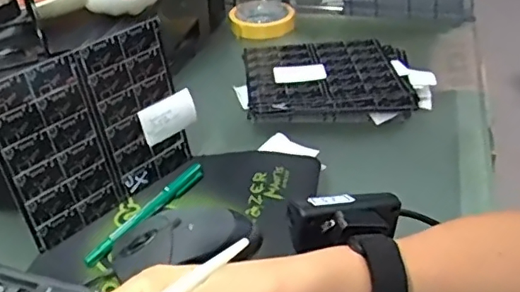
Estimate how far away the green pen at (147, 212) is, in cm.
48.4
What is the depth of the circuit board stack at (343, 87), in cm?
64.6
